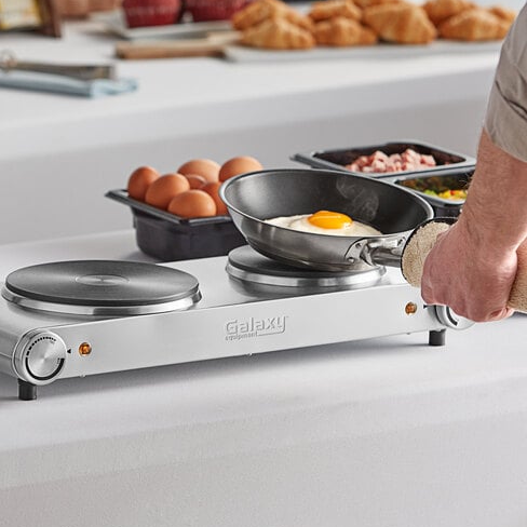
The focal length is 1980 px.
Relative to the camera, the round burner plate at (102, 288) sits at a depth of 6 feet.
The distance of the white plate at (357, 51) from the electric double burner hot plate at (163, 315) is about 5 feet.
Between the white plate at (357, 51) and the frying pan, the object deeper in the scene is the white plate.
